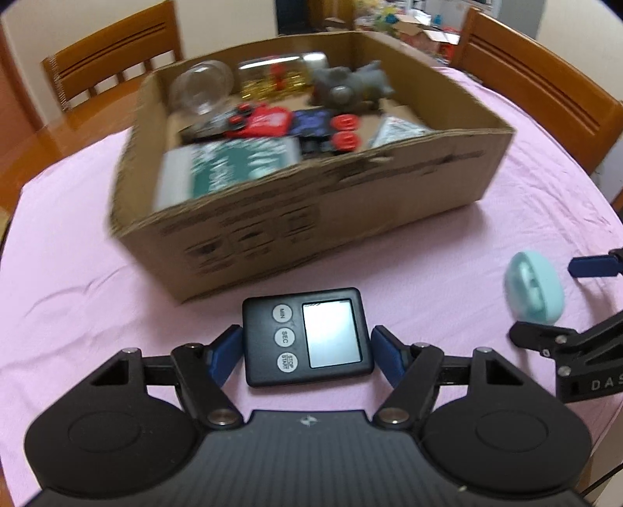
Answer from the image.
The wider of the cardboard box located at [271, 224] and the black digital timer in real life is the cardboard box.
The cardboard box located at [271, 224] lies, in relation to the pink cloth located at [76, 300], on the right side of it in the image.
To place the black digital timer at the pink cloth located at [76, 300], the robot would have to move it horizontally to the left in the image.
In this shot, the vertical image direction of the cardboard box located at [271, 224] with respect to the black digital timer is up.
